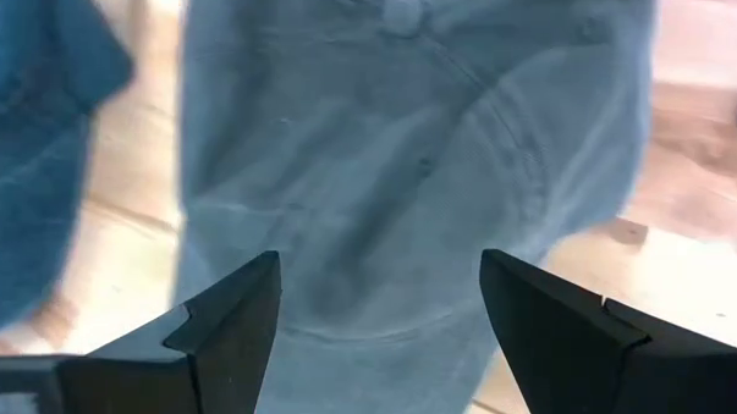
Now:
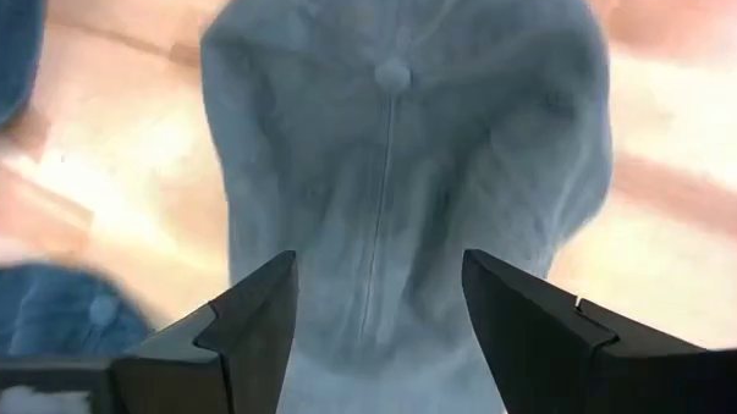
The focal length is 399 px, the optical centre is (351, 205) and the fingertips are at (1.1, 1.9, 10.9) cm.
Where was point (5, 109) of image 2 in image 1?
[34, 300]
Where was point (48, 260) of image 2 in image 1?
out of view
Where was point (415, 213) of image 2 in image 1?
out of view
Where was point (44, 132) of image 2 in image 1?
[71, 321]
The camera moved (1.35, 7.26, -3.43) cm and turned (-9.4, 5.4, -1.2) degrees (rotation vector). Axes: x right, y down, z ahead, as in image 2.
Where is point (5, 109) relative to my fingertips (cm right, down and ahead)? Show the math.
Match in image 1: (34, 300)
Lens distortion: small
Corrected for the turn = (34, 300) rotated by (9.4, -5.4, 1.2) degrees = (-25, 230)
Disparity in y = 230 - 109 = 121 px
Pixels from centre = 230 - 205 = 25 px
Depth = (focal length * move down - pixels from centre * move ahead) / disparity = (399 * 7.26 - 25 * (-3.43)) / 121 = (2896.74 - (-85.75)) / 121 = 2982.49 / 121 = 24.6 cm
Right of the camera: about -21.6 cm
Down from the camera: about -6.0 cm
From the fingertips = (right, down, depth) - fingertips = (-21.6, -6.0, 24.6) - (1.1, 1.9, 10.9) = (-22.7, -7.9, 13.7) cm
Is that point where the fingertips would close? no
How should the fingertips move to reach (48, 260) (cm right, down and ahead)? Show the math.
Match in image 1: out of view, so can't triangulate
Depth by eye: about 25.4 cm
Right of the camera: about -19.6 cm
Down from the camera: about 3.6 cm
From the fingertips = (right, down, depth) - fingertips = (-19.6, 3.6, 25.4) - (1.1, 1.9, 10.9) = (-20.7, 1.7, 14.5) cm
Is that point where the fingertips would close? no
